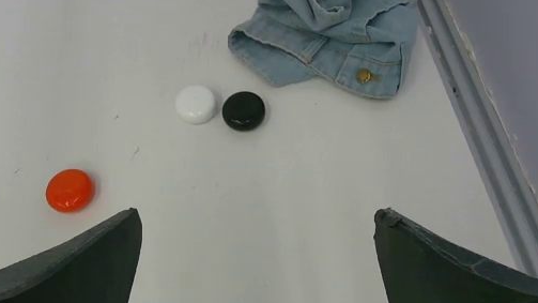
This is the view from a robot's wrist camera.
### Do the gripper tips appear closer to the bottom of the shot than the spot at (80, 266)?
no

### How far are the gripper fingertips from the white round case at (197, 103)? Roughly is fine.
35 cm

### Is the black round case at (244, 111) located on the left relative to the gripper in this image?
yes

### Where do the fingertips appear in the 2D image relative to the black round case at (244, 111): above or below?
below

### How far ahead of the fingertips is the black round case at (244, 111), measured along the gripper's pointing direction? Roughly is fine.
26 cm

